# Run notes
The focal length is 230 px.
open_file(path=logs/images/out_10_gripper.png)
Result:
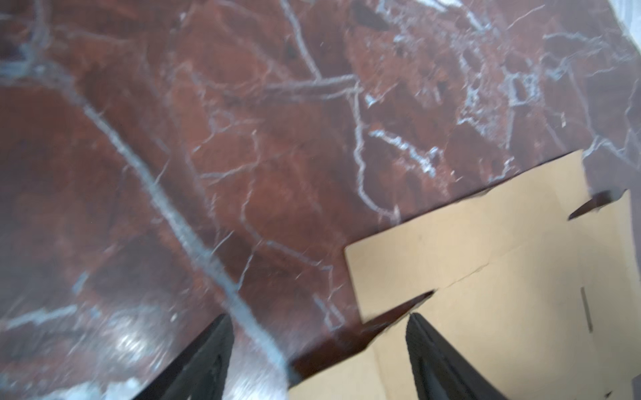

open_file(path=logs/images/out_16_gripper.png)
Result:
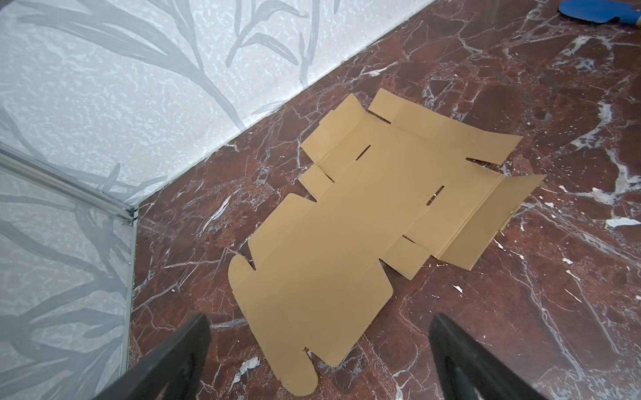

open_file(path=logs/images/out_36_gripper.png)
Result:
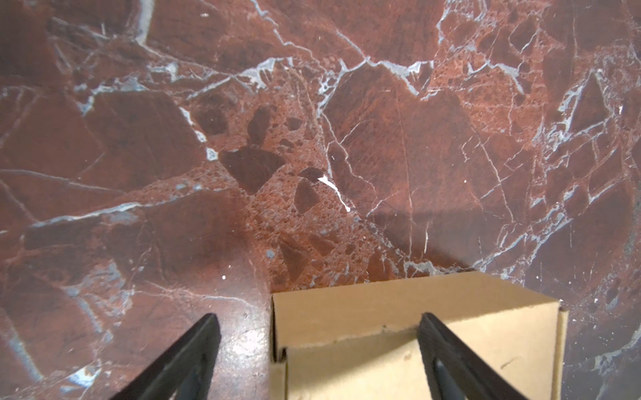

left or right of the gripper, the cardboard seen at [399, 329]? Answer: right
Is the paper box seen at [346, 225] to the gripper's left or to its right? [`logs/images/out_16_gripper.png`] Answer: right
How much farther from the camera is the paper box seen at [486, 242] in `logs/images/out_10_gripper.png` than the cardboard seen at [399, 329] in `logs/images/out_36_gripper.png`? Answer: 70mm
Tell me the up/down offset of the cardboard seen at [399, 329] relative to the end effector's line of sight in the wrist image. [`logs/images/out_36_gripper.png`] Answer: down: 3mm
